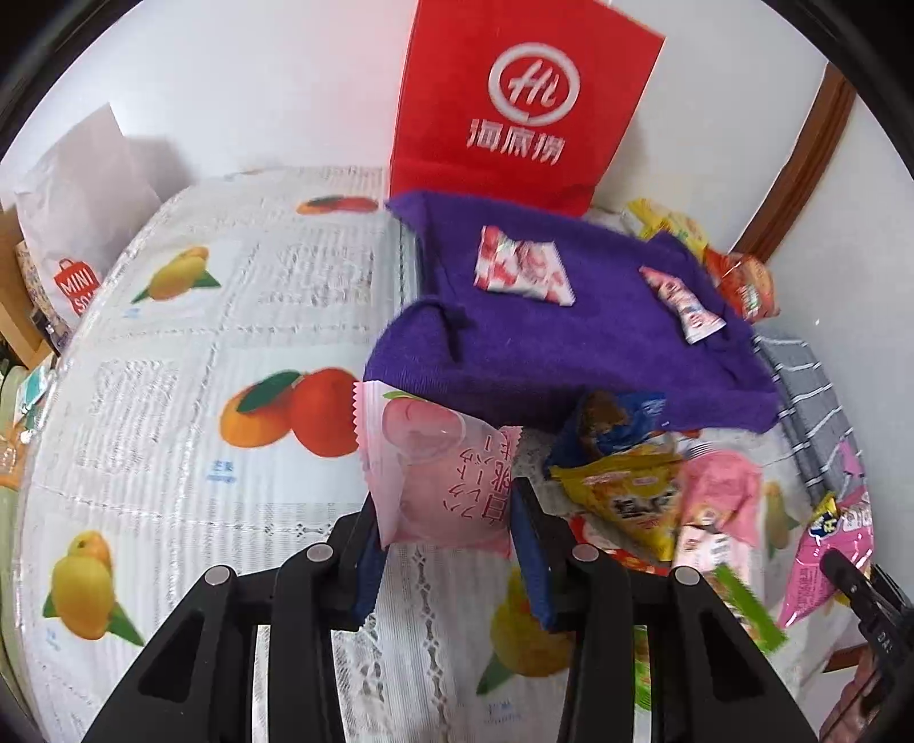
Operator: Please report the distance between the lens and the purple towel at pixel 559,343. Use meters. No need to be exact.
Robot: 0.24 m
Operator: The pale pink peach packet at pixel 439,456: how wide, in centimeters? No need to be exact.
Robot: 5 cm
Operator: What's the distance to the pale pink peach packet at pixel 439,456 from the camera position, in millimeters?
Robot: 113 mm
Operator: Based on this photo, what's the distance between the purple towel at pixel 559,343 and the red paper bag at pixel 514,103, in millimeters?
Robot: 225 mm
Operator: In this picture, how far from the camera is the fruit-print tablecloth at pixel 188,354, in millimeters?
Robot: 177 mm
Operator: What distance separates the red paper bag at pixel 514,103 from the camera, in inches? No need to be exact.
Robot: 9 in
